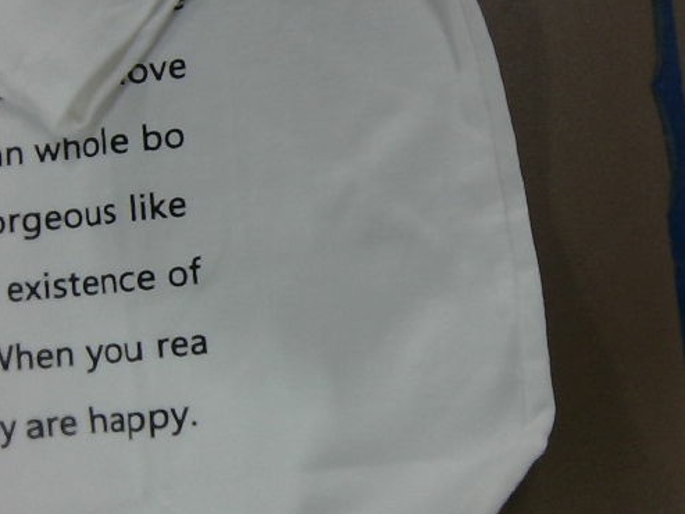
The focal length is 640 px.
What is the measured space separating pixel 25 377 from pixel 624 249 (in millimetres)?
198

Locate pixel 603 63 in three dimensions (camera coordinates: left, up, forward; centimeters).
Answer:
(-8.2, 6.1, 19.6)

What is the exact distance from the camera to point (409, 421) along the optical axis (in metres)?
0.201

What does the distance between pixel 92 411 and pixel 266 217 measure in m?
0.085

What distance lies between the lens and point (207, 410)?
8.30 inches

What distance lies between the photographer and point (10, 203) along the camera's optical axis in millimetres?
221

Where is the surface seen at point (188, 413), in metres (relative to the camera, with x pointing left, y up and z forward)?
(0.050, -0.050, 0.212)

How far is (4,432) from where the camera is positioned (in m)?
0.220

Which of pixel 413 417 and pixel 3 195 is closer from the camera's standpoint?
pixel 413 417

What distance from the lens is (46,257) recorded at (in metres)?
0.219

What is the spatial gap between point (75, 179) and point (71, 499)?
10.5cm

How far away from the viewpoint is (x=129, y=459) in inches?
8.42

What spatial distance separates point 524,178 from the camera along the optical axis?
0.655 ft

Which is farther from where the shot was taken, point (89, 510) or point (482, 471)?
point (89, 510)

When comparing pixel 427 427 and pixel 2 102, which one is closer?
pixel 427 427

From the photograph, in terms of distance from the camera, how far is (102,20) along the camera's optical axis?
0.700ft

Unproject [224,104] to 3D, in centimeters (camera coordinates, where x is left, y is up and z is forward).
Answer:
(3.9, 5.0, 21.1)

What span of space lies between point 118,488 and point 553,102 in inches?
7.35

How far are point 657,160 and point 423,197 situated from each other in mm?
74

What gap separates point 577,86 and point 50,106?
0.170 m

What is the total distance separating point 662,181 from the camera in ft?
0.636
